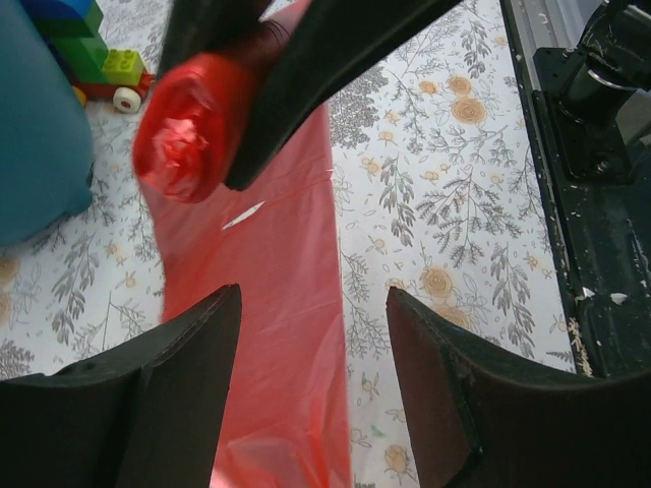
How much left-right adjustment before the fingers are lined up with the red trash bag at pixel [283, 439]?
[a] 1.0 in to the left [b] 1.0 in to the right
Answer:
[a] 1.0 in to the left
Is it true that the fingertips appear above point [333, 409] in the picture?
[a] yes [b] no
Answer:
[a] yes
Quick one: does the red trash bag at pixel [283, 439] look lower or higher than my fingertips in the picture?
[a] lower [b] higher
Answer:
[a] lower
